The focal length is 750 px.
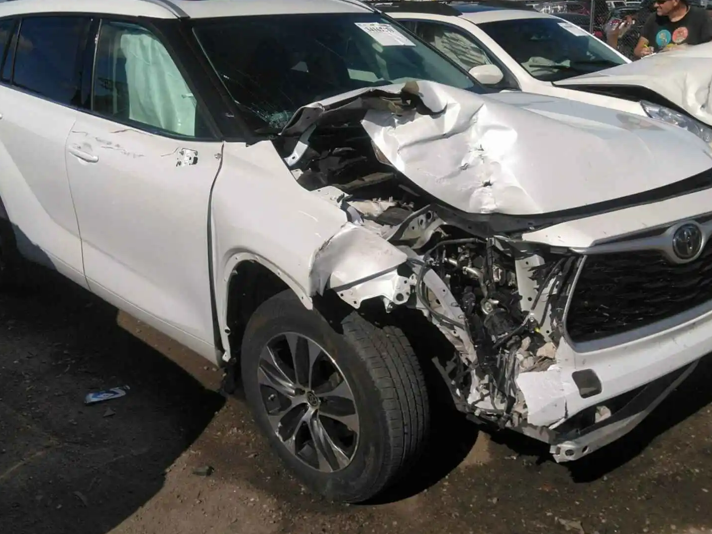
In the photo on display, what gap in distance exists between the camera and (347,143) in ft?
10.3

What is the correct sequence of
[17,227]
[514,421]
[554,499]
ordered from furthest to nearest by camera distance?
[17,227], [554,499], [514,421]

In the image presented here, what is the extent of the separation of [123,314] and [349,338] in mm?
2641

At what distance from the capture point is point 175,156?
322 cm

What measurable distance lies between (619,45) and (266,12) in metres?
8.92

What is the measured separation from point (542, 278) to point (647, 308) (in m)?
0.49

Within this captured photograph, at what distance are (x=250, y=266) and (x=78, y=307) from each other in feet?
8.06

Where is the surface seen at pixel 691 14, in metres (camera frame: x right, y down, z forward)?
(3.10, -2.34, 6.80)

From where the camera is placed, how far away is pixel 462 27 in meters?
6.89

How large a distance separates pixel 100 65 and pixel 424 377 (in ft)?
7.76

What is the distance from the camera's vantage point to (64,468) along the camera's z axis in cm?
332

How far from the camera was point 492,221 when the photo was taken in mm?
2642

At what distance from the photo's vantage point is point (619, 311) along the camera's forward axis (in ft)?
8.79

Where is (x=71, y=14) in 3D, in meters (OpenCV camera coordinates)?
(-1.57, -1.39, 4.10)

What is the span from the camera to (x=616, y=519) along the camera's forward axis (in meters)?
2.94

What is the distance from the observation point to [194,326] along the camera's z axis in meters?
3.32

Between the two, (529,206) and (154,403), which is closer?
(529,206)

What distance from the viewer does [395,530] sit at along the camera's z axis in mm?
2925

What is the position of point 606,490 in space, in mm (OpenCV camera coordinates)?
(1032, 921, 3104)

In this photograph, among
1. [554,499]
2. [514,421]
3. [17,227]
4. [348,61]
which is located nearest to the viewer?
[514,421]

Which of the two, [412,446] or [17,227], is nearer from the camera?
[412,446]

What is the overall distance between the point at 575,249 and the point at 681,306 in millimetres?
661

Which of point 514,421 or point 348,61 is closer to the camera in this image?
point 514,421
